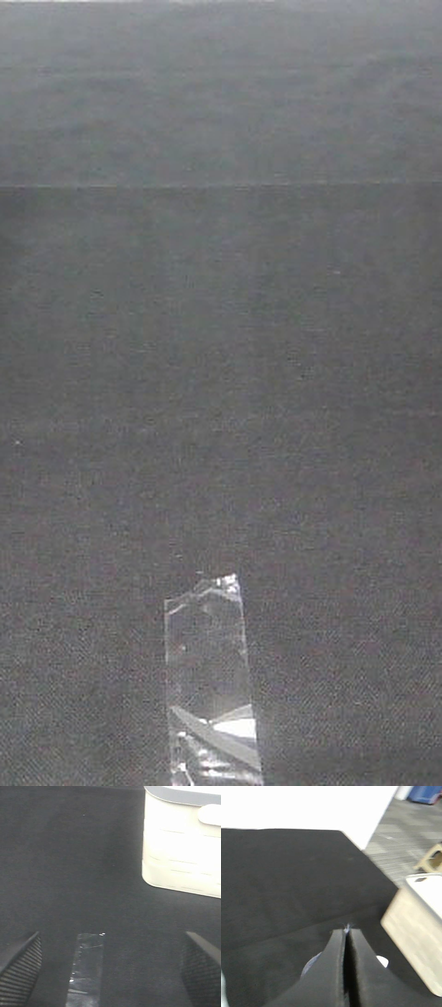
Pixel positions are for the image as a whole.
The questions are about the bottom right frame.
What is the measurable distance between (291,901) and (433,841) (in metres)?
4.147

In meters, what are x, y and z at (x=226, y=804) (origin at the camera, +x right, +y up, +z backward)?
(-0.401, 0.353, -0.887)

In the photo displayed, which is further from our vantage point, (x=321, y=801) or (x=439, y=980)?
(x=321, y=801)

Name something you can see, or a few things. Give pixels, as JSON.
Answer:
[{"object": "towel", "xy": [311, 963]}]

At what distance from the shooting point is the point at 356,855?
3.718ft

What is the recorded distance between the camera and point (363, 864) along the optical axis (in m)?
1.093

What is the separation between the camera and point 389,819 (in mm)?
4233

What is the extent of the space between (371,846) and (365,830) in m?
1.609

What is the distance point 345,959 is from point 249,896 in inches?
26.00

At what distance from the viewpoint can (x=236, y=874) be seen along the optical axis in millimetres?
761

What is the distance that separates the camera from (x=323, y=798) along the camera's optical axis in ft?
3.817

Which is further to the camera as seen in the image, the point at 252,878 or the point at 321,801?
the point at 321,801

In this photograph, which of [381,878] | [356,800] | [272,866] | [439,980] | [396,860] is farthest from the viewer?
[396,860]

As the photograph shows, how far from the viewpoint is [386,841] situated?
3460 mm

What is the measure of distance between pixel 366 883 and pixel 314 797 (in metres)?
0.514

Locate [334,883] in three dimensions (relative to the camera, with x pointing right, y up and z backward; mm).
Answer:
(10, 51, -905)

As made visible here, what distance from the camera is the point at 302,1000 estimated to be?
63mm

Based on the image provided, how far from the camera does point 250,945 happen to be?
60.4 cm
